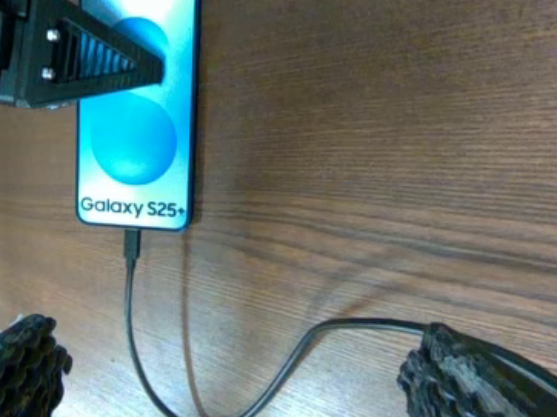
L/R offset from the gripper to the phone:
Left: 6 centimetres.
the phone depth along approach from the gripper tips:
22 centimetres.
